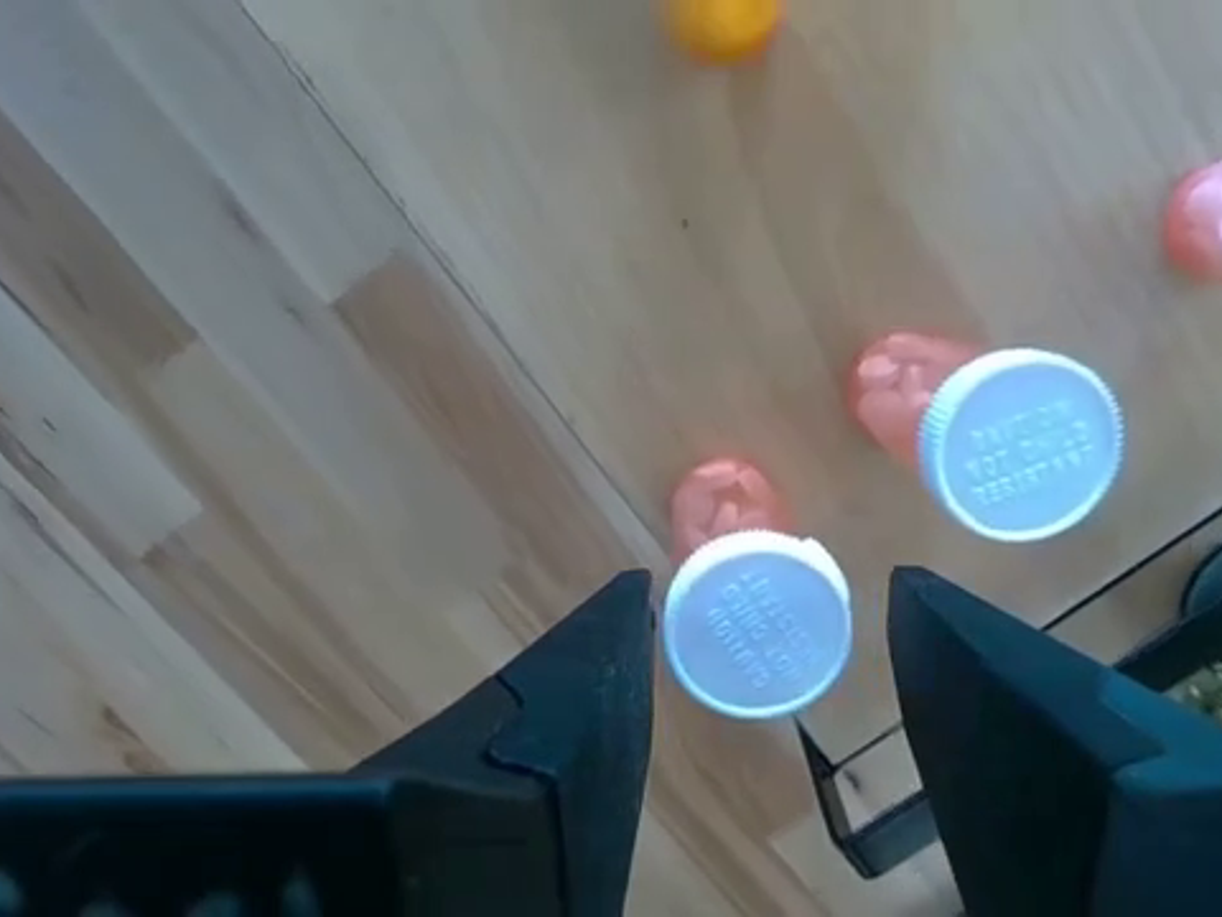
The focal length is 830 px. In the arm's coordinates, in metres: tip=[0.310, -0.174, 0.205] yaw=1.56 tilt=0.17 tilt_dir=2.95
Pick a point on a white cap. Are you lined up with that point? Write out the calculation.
White cap: pixel (754, 610)
Spot straight below the gripper: (786, 599)
Error right in the image: about -0.005 m
Error up in the image: about 0.002 m
Image right, in the arm's axes = (cos(yaw), sin(yaw)) = (cos(1.56), sin(1.56)) = (0.011, 1.000)
Image up, in the arm's axes = (-sin(yaw), cos(yaw)) = (-1.000, 0.011)
Move = error right * image right + error up * image up = -0.005 * (0.011, 1.000) + 0.002 * (-1.000, 0.011) = (-0.002, -0.005) m
New position = tip + move = (0.310, -0.174) + (-0.002, -0.005) = (0.308, -0.179) m
Length of the move = sqrt((-0.002)^2 + (-0.005)^2) = 0.005 m
Lined up (within 0.02 m)? 0.005 < 0.02, so yes
